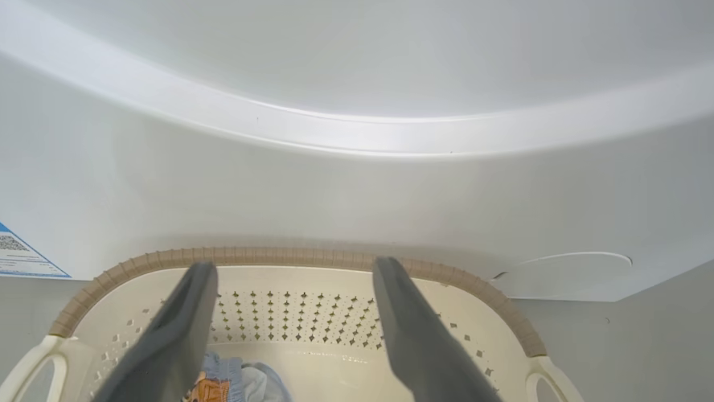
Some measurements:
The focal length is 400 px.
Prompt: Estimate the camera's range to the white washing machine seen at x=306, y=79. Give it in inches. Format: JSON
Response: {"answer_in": 6.7}

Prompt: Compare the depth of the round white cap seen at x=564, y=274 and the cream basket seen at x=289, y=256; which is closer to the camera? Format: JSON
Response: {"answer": "cream basket"}

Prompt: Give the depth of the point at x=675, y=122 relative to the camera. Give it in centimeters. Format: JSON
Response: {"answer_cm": 18.5}

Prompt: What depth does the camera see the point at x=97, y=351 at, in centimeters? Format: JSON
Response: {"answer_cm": 22.2}

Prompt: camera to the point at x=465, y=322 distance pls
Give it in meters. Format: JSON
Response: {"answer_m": 0.284}

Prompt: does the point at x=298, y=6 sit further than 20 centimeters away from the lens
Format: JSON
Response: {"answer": false}

